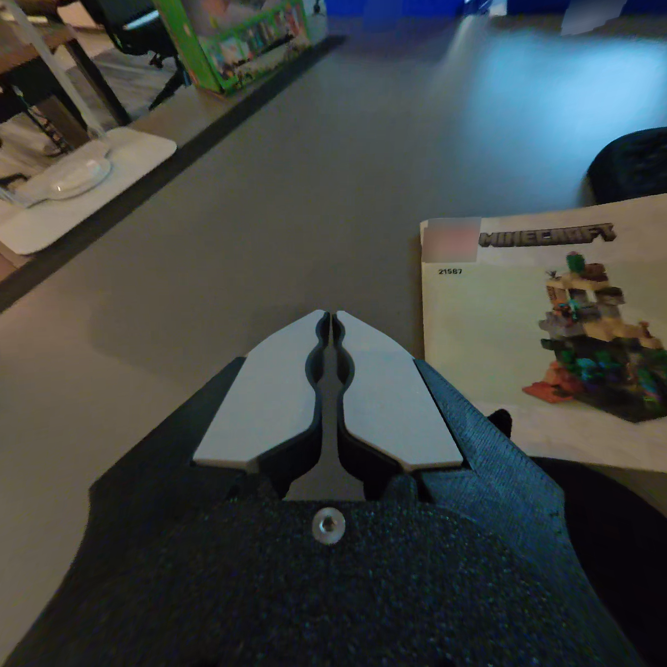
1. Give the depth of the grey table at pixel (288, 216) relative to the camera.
272 millimetres
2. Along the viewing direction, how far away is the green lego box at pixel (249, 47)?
415 millimetres
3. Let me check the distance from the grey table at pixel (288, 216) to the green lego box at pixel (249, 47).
352 millimetres
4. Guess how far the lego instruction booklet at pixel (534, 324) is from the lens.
178 millimetres
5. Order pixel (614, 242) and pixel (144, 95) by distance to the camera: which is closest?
pixel (614, 242)
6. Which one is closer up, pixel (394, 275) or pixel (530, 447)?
pixel (530, 447)
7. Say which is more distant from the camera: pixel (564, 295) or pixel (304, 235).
pixel (304, 235)
